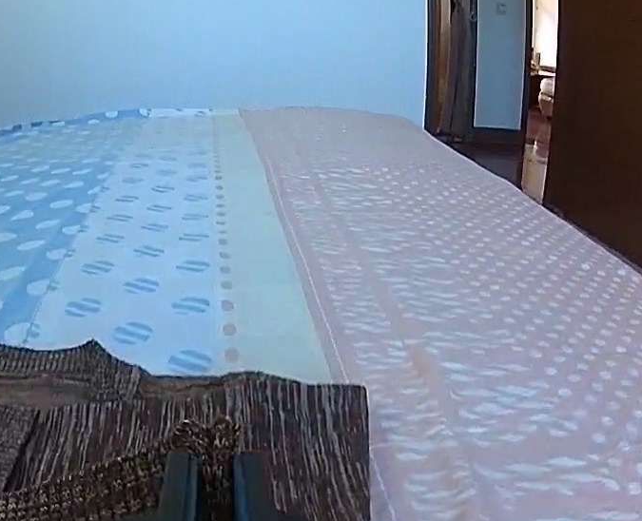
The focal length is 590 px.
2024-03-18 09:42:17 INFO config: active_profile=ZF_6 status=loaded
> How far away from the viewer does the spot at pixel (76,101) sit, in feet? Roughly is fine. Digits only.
7
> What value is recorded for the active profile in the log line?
ZF_6
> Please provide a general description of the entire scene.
The photo shows a bed covered with a blue, white, pale green and pink patterned sheet, with a brown knitted garment lying in the foreground near two dark gripper fingers. Behind the bed is a plain pale blue wall. At the upper right, a doorway leads to another area, and a dark brown wooden panel stands at the right edge.
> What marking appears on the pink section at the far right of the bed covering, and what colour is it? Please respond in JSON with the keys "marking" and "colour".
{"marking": "dots", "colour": "white"}
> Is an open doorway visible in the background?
Yes, it is.
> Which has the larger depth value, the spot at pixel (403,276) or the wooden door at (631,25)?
wooden door at (631,25)
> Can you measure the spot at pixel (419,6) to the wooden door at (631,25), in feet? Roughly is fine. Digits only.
3
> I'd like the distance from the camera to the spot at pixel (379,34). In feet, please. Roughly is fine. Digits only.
7
